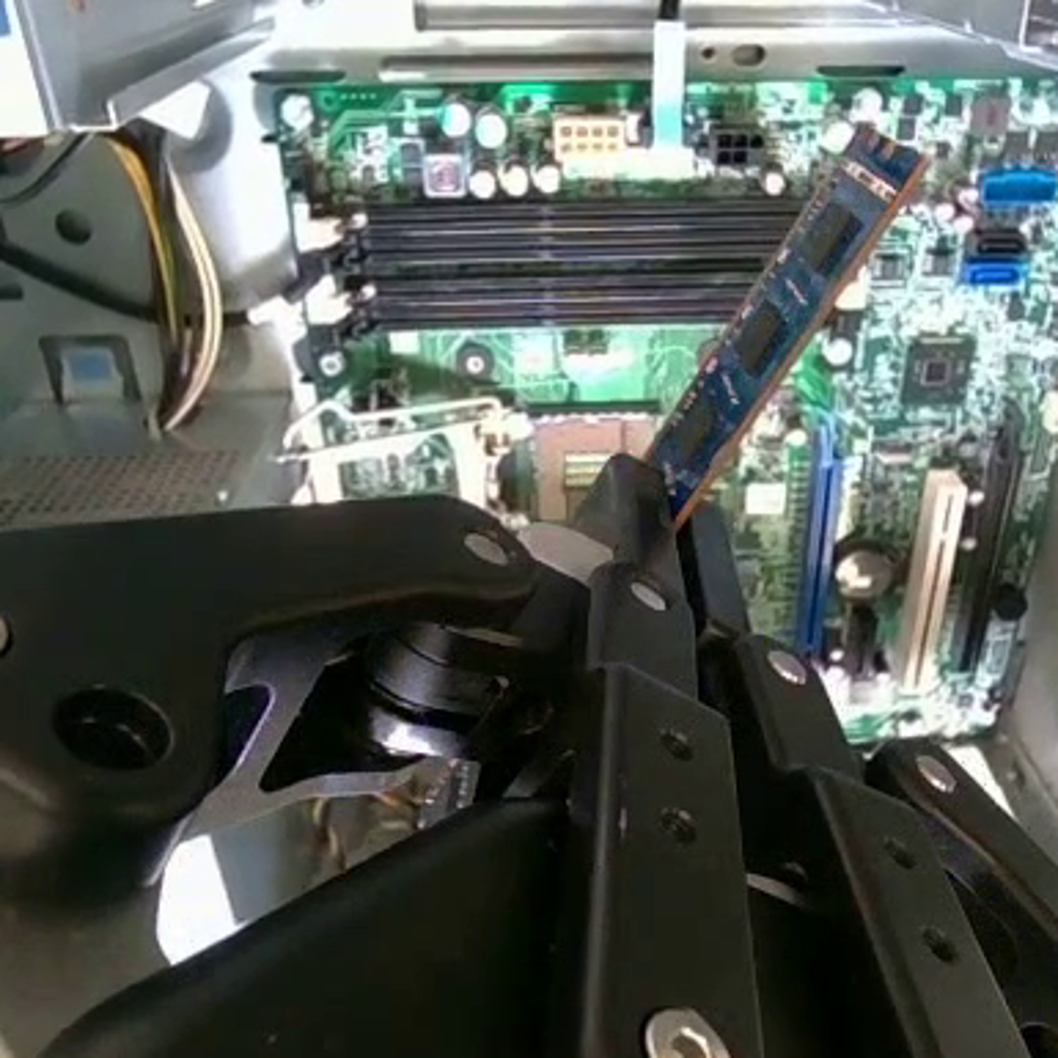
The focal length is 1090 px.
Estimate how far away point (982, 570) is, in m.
0.38
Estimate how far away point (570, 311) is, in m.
0.32
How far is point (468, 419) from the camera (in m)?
0.34
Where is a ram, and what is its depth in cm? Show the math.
Pixel: (790, 320)
Opposite edges: (666, 470), (898, 146)
Size in pixels = √((898 - 666)² + (470 - 146)²) = 398 px
True size ≈ 5.1 cm
Depth = focal length · true size / size in pixels = 1090 · 5.1 / 398 = 14.0 cm
